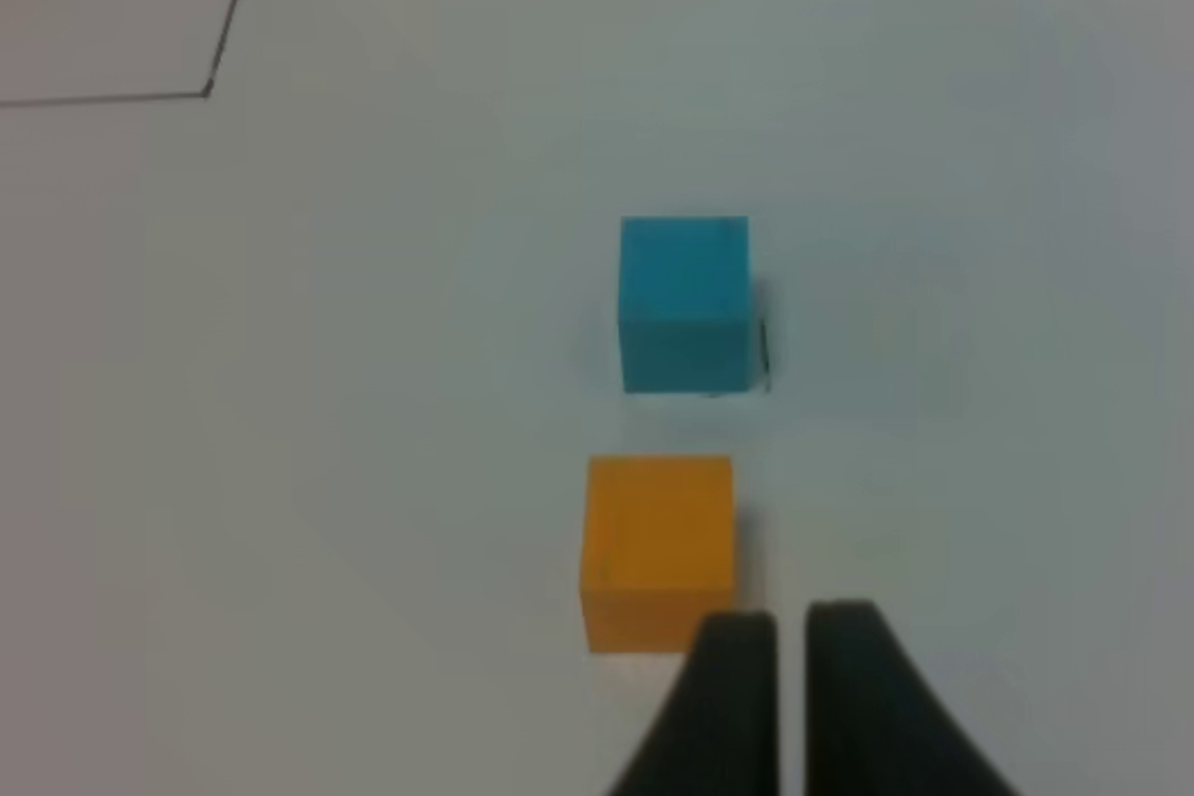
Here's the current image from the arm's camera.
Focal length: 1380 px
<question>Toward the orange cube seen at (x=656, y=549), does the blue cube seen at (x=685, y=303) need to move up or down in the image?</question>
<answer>down</answer>
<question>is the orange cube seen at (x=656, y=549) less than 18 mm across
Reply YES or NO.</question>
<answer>NO</answer>
